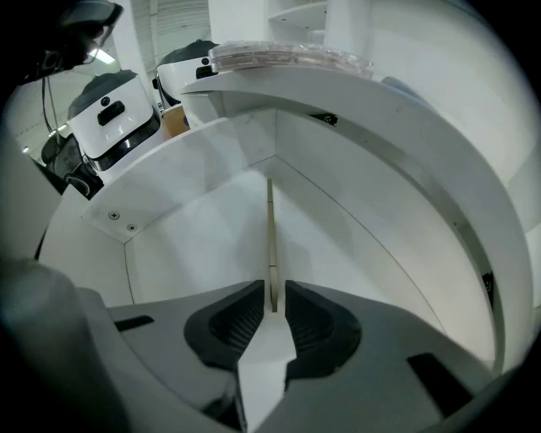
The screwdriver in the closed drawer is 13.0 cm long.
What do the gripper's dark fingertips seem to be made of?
Black ribbed rubber or plastic
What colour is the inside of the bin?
White
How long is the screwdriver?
The screwdriver is 13.0 cm long.
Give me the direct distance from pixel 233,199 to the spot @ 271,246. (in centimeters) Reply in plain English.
Roughly 8.3 cm in a straight line.
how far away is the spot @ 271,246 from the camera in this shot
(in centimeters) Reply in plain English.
The depth is 12.6 cm.
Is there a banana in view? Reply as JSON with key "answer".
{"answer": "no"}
